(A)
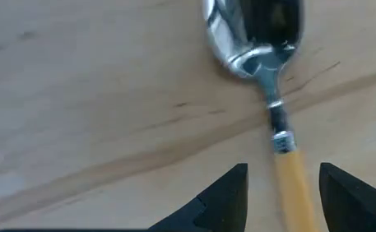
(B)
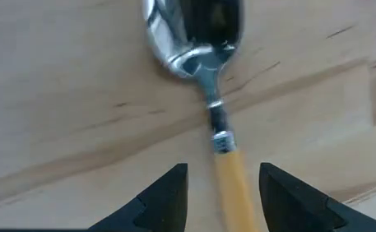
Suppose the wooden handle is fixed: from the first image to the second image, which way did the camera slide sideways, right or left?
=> Right
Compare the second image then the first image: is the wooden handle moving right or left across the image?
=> Right
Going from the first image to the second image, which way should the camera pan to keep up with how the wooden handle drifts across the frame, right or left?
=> Left
